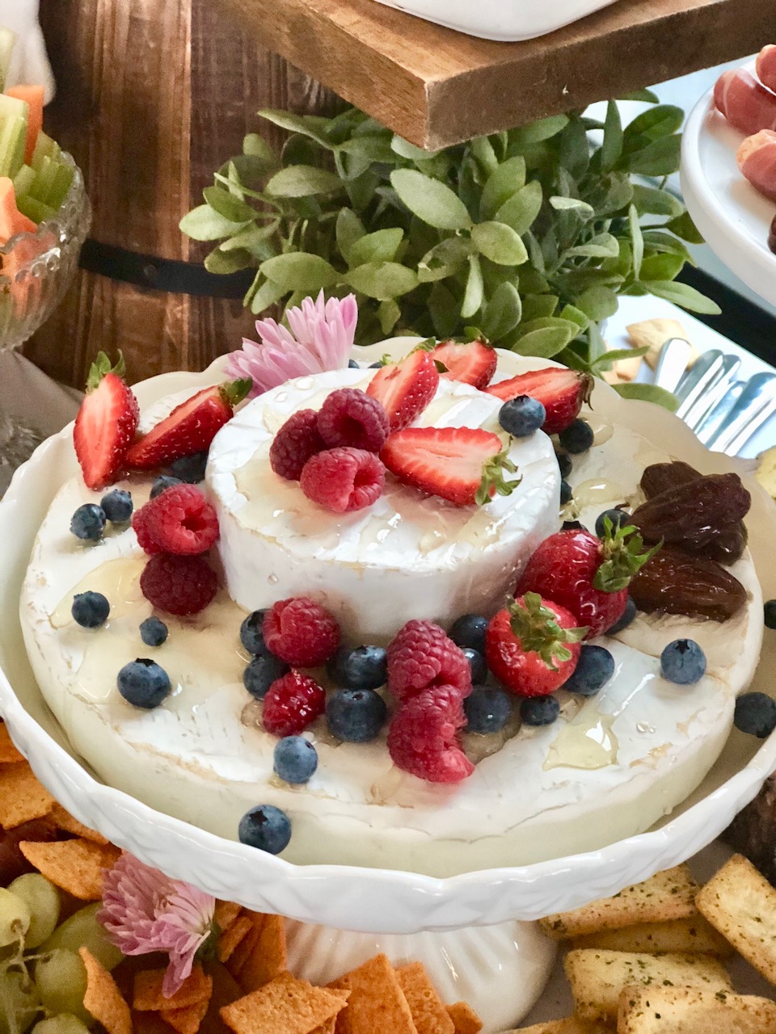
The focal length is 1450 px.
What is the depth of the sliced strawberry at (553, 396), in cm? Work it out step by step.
Endpoints: (486, 390), (593, 390)
Actual span ≈ 4.1 cm
Span in the image = 593 - 486 = 107 px
Distance from the camera = focal length * actual span / span in the image = 1450 * 4.1 / 107 = 55.6 cm
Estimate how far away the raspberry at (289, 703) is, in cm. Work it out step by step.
Endpoints: (292, 670), (292, 735)
Actual span ≈ 2.1 cm
Span in the image = 735 - 670 = 65 px
Distance from the camera = focal length * actual span / span in the image = 1450 * 2.1 / 65 = 46.8 cm
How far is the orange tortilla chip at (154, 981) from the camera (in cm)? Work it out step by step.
Endpoints: (134, 992), (212, 984)
Actual span ≈ 2.8 cm
Span in the image = sqrt((212 - 134)^2 + (992 - 984)^2) = 78 px
Distance from the camera = focal length * actual span / span in the image = 1450 * 2.8 / 78 = 52.1 cm
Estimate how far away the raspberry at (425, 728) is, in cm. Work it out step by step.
Endpoints: (434, 685), (434, 782)
Actual span ≈ 2.9 cm
Span in the image = 782 - 685 = 97 px
Distance from the camera = focal length * actual span / span in the image = 1450 * 2.9 / 97 = 43.4 cm
